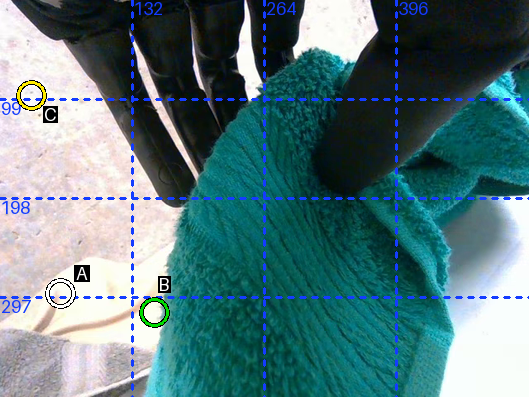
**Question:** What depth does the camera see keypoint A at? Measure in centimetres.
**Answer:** 41.7

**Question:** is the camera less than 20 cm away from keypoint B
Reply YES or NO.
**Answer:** NO

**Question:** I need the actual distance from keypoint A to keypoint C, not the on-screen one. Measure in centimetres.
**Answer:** 34.2

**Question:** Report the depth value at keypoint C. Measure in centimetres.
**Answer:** 53.6

